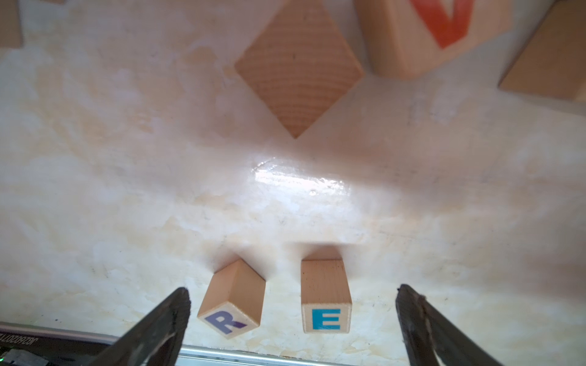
Input: Determine the displacement, expressed in the gripper frame, that brings the fingertips to the light-wood letter block located at (230, 309).
Options: 1.4 inches right, 1.3 inches up, 0.6 inches forward | 1.4 inches left, 1.3 inches up, 0.6 inches forward | 1.4 inches right, 1.3 inches down, 0.6 inches forward | 1.4 inches left, 1.3 inches down, 0.6 inches forward
Output: 1.4 inches left, 1.3 inches down, 0.6 inches forward
